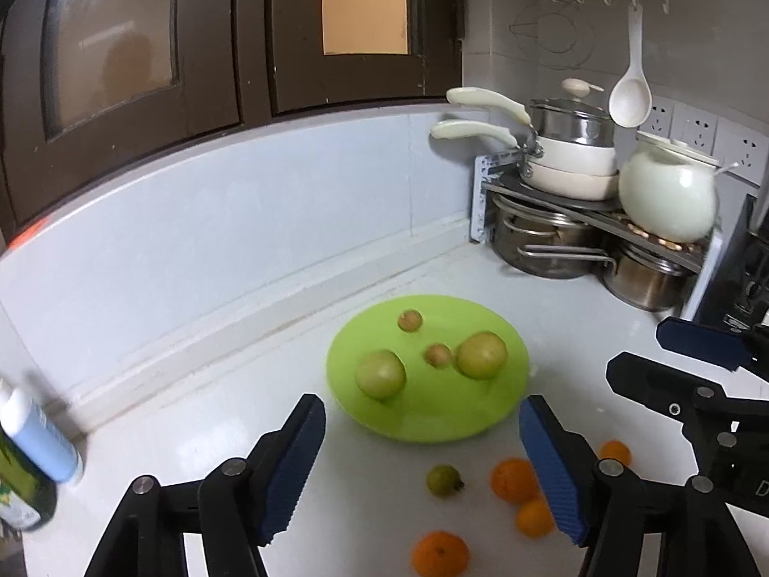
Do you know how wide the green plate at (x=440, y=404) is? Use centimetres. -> I'd put it at 21.8 centimetres.
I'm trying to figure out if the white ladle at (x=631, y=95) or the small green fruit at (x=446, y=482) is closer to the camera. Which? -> It's the small green fruit.
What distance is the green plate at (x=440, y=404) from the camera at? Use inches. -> Around 13.3 inches.
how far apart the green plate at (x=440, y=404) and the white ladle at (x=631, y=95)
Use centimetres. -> Estimated: 51.9 centimetres.
